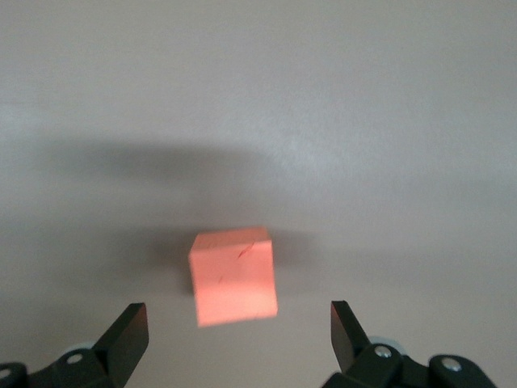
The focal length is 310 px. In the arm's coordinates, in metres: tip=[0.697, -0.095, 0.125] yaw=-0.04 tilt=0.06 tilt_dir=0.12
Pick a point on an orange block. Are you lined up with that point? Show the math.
Orange block: at (234, 276)
Going straight down, the gripper lands at: (239, 263)
Error right in the image ≈ -0.004 m
Error up in the image ≈ -0.011 m
Image right, in the arm's axes = (cos(yaw), sin(yaw)) = (cos(-0.04), sin(-0.04)) = (0.999, -0.040)
Image up, in the arm's axes = (-sin(yaw), cos(yaw)) = (0.040, 0.999)
Move = error right × image right + error up × image up = -0.004 × (0.999, -0.040) + (-0.011) × (0.040, 0.999) = (-0.004, -0.011) m
Target = tip + move = (0.697, -0.095) + (-0.004, -0.011) = (0.693, -0.106) m
Length of the move = √((-0.004)² + (-0.011)²) = 0.012 m
Lined up (within 0.02 m)? 0.012 < 0.02, so yes
